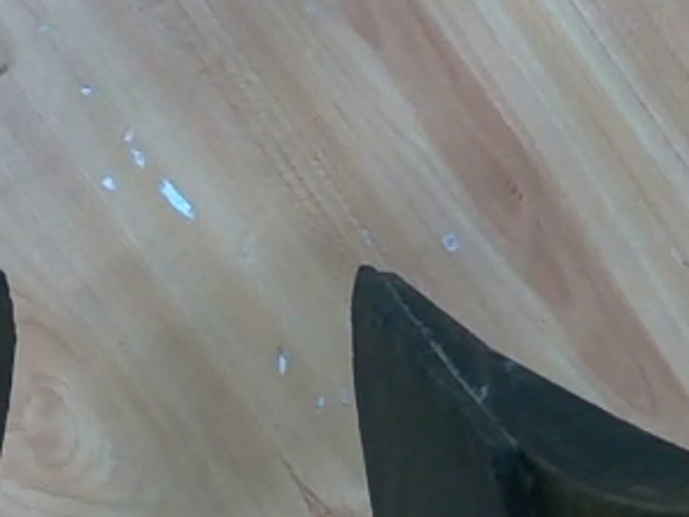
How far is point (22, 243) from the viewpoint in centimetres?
18.6

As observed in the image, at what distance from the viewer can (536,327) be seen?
0.676 feet

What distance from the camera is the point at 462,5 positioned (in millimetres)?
196

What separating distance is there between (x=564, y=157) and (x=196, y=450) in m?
0.09

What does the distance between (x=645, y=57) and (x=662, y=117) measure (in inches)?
0.48

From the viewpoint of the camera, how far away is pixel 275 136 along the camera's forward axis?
19.3 cm

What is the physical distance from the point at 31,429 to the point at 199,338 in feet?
0.12

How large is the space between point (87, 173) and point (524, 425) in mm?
119

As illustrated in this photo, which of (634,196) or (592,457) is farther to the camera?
(634,196)

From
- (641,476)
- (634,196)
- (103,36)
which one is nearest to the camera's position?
(641,476)

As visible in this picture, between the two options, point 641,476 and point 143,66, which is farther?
point 143,66

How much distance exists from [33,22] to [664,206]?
12.8 centimetres

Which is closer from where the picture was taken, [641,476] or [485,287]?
[641,476]

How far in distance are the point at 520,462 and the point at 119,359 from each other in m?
0.12

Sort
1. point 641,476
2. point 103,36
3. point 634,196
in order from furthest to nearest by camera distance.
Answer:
1. point 634,196
2. point 103,36
3. point 641,476

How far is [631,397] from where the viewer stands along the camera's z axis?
8.31 inches

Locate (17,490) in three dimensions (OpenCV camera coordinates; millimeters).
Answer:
(-64, 45, 191)

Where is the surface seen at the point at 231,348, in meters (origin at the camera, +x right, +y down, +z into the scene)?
(-0.023, 0.017, 0.196)

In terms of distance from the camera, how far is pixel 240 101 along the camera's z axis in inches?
7.51

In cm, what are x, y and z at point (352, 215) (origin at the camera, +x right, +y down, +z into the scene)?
(0.1, -0.9, 19.7)

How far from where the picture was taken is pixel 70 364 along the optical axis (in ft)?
0.62

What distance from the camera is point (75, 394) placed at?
191 mm

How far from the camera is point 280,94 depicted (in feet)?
0.63
